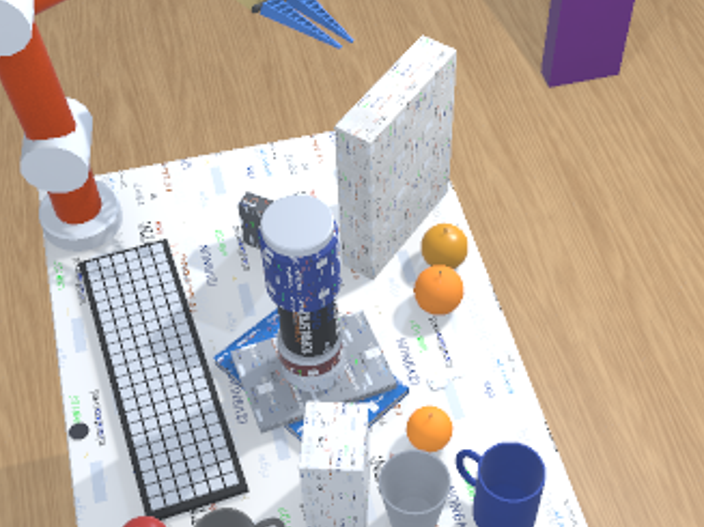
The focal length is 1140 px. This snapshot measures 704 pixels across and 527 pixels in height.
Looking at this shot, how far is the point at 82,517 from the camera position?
142.0cm

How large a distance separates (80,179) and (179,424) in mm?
370

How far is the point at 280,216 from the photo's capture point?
1.29 meters

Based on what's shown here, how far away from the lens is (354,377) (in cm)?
150.6

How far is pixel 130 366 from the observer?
1539 millimetres

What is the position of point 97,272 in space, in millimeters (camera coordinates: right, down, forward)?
(-362, 13, 1641)

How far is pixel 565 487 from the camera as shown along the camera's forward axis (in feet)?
4.67

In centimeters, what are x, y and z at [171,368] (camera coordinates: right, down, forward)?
(-24.3, 14.2, 153.5)

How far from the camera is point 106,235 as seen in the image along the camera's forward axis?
1.68m

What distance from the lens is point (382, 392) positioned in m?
1.50

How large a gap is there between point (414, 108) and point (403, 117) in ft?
0.09

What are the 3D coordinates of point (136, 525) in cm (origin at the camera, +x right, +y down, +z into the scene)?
(-25.5, 31.2, 134.7)

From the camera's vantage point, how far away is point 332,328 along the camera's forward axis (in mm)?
1416

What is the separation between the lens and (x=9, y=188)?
112.61 inches
